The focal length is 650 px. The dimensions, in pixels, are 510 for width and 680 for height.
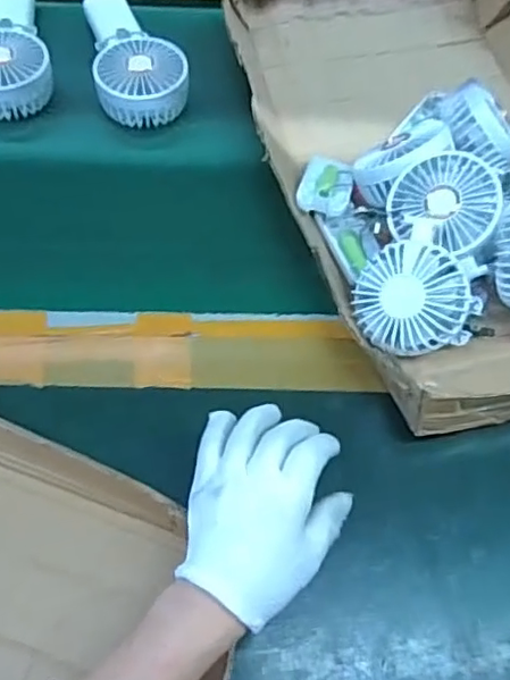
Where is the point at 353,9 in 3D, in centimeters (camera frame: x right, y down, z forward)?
(10.7, -35.3, 75.3)

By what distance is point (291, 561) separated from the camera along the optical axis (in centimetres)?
36.4

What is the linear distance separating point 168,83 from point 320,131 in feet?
0.501

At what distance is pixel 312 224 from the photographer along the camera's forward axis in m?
0.579

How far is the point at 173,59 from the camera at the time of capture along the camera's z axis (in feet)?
2.148

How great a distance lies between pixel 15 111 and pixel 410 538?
538 millimetres

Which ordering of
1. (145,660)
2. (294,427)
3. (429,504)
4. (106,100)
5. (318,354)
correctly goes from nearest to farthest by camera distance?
(145,660) < (294,427) < (429,504) < (318,354) < (106,100)

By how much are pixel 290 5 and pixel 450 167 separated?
32.0cm

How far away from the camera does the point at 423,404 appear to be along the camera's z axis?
1.553ft

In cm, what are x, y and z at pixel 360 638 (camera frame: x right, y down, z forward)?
(7.4, 20.9, 43.4)

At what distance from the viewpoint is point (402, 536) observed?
18.74 inches

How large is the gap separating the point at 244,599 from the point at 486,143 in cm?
45.0

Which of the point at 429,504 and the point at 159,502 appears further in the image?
the point at 429,504

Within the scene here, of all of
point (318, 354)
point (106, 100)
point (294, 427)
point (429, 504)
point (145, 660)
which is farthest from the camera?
point (106, 100)

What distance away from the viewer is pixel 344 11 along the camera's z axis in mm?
748

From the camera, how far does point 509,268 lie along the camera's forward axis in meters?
0.526

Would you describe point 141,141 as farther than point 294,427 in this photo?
Yes

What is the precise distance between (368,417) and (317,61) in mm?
402

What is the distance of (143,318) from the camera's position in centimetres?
55.3

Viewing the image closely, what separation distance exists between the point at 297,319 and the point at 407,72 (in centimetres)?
33.4

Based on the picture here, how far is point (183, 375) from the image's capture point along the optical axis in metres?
0.527

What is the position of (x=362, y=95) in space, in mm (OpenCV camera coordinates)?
(111, -246, 702)

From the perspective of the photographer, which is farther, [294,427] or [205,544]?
[294,427]
